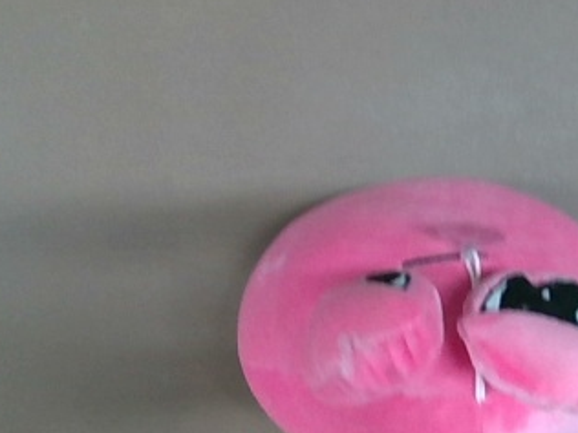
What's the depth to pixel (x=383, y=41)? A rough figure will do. Around 39 centimeters
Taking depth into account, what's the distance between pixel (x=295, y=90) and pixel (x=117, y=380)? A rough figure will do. Around 20 centimeters
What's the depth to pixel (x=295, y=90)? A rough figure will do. Around 40 centimeters
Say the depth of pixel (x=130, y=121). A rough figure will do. Around 41 centimeters
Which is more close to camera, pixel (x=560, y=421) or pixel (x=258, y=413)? Pixel (x=560, y=421)
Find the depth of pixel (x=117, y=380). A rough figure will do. Around 43 centimeters
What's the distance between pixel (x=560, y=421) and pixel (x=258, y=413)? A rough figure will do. Around 20 centimeters
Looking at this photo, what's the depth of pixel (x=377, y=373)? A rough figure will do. Around 21 centimeters
